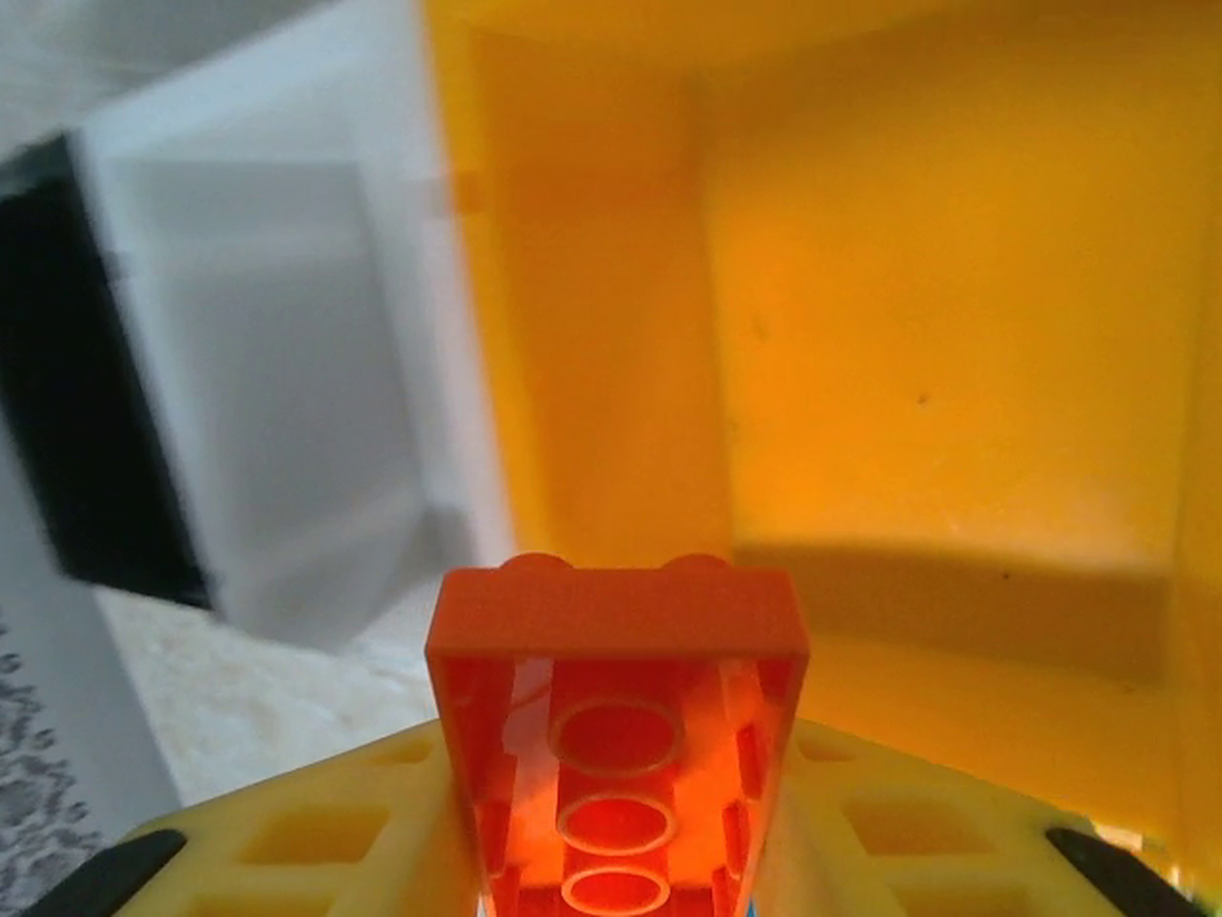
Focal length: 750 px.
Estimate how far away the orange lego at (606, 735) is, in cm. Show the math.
True size ≈ 3.1 cm
Edge pixels: (445, 735), (787, 735)
Size in pixels = 787 − 445 = 342 px
Depth = focal length × true size ÷ size in pixels = 750 × 3.1 ÷ 342 = 6.8 cm
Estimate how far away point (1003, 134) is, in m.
0.146
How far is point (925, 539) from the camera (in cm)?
18.0
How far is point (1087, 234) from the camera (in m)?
0.143
